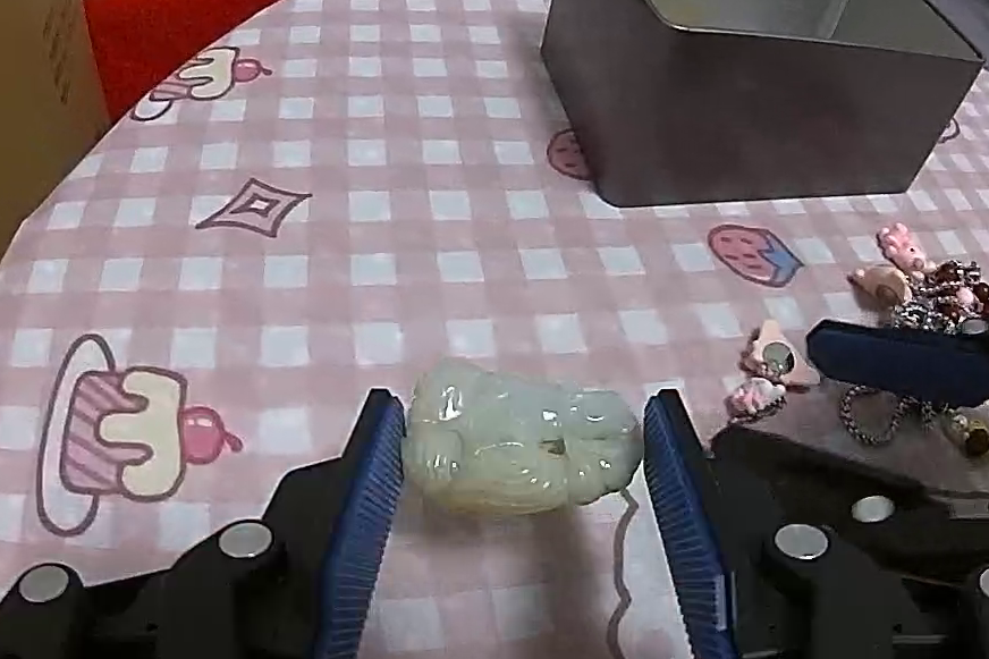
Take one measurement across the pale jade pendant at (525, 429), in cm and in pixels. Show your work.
Physical size: about 2.5 cm
Opposite edges: (507, 515), (536, 377)
Apparent size = sqrt((536 - 507)^2 + (515 - 377)^2) = 141 px
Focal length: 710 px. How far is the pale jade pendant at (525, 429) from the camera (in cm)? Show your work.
Depth = focal length * physical size / apparent size = 710 * 2.5 / 141 = 12.6 cm
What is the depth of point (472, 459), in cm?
11.4
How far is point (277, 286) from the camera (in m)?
0.179
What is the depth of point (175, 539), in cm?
12.8
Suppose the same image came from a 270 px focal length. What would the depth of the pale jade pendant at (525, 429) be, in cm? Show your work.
Depth = focal length * physical size / apparent size = 270 * 2.5 / 141 = 4.8 cm
